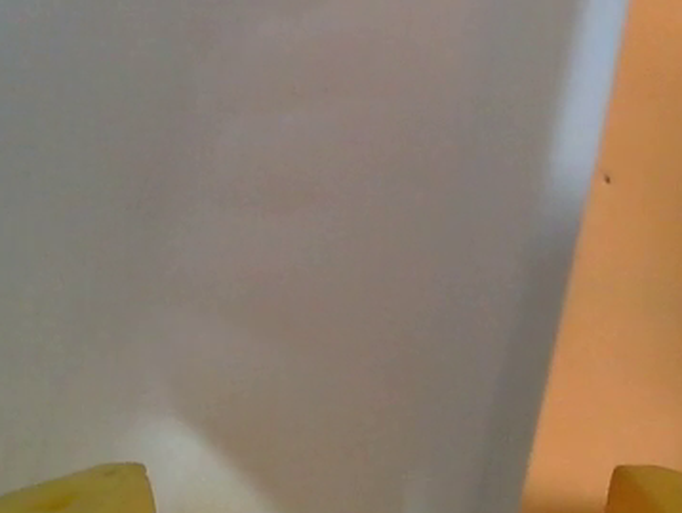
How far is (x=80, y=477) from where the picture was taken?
87mm

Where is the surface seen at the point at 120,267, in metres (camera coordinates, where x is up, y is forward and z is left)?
(-0.002, 0.113, 0.033)

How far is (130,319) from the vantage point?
113 millimetres

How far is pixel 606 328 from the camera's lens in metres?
0.170

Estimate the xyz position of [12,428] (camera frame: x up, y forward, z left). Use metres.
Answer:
(-0.023, 0.105, 0.045)

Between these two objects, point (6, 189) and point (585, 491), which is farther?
point (585, 491)

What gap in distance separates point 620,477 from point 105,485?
2.34 inches

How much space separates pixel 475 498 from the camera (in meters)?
0.072

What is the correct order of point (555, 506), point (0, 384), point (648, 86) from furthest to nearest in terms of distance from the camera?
1. point (648, 86)
2. point (555, 506)
3. point (0, 384)

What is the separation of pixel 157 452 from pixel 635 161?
0.429 ft

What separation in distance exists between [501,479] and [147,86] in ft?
0.257

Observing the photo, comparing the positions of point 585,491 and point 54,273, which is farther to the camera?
point 585,491

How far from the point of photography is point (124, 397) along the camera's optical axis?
11.2cm

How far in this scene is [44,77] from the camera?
0.109m

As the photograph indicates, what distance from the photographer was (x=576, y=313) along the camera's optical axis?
0.543ft

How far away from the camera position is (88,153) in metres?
0.111

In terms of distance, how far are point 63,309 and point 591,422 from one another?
114mm

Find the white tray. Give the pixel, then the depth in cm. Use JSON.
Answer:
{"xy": [143, 145], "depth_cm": 11.5}
